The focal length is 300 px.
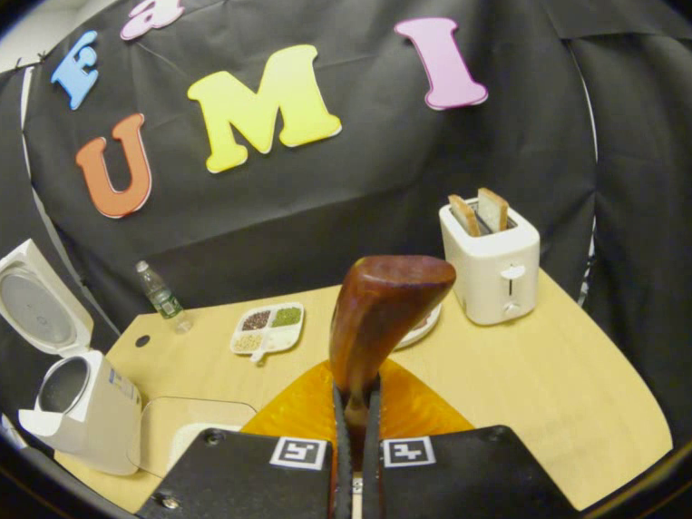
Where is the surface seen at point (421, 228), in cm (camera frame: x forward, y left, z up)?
(71.8, -19.1, 8.9)

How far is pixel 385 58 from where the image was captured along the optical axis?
544 mm

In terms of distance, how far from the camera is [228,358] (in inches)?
20.90

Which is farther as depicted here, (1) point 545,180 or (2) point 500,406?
(1) point 545,180

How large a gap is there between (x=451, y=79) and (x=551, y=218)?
53.5 centimetres

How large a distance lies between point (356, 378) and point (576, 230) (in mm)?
976

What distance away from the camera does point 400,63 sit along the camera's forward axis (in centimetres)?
54.5

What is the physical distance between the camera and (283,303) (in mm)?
675

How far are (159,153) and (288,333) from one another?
24.96 inches

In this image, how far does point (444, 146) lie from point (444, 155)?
26mm

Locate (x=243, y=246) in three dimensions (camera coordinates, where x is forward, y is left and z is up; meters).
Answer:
(0.727, 0.267, 0.037)

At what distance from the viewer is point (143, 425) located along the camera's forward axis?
0.360m

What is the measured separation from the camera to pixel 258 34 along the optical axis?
0.511 m

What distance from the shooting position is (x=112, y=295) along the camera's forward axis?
2.641ft

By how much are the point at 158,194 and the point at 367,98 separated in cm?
62.7

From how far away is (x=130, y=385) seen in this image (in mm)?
391

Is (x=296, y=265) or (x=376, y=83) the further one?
(x=296, y=265)

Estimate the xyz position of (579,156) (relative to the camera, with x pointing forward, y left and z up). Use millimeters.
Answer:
(605, -703, 339)

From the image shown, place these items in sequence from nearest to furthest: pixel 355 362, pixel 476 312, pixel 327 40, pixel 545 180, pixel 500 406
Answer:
pixel 355 362, pixel 500 406, pixel 476 312, pixel 327 40, pixel 545 180

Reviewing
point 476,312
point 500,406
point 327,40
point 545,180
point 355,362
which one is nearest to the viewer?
point 355,362

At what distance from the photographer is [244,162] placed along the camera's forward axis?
0.655m

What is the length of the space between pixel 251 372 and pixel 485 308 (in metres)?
0.427
